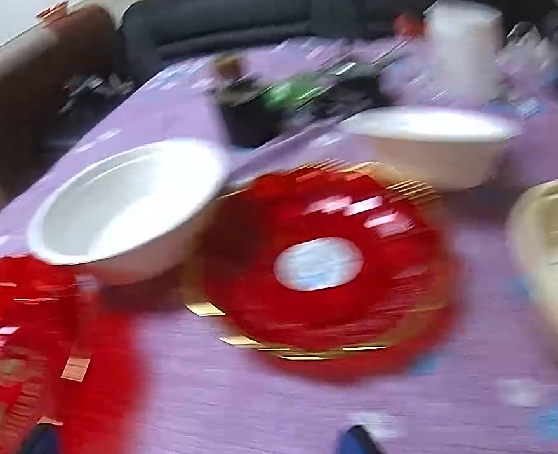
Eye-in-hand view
closer one? the point at 139,393 / the point at 372,219

The point at 139,393

What depth would a depth sensor at the camera report for the point at 266,137?

0.387 m

Depth ordering question: the point at 68,205 in front of the point at 271,44 relative to the camera? Reply YES or NO.

YES

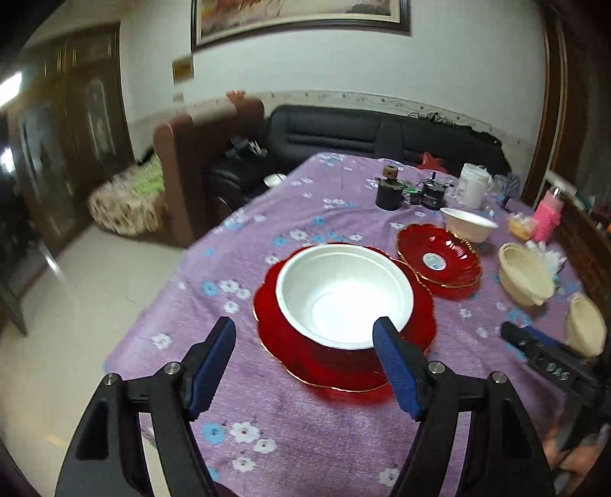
closer one? the point at 239,271 / the point at 215,93

The point at 239,271

What depth would a depth sensor at the camera report for the point at 268,100?

1.642 m

Depth ordering question: the point at 325,154 in front of the point at 129,365 relative to the camera? Reply YES or NO.

NO

